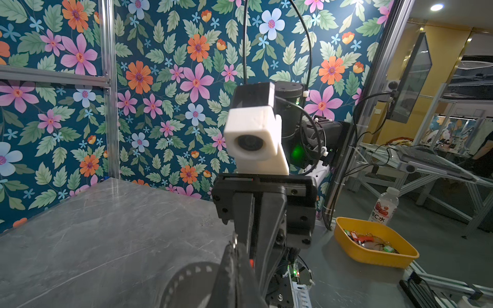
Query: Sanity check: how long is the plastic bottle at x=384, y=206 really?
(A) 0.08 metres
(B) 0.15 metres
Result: (B) 0.15 metres
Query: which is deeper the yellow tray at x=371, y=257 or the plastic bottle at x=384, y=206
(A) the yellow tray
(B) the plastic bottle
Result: (B) the plastic bottle
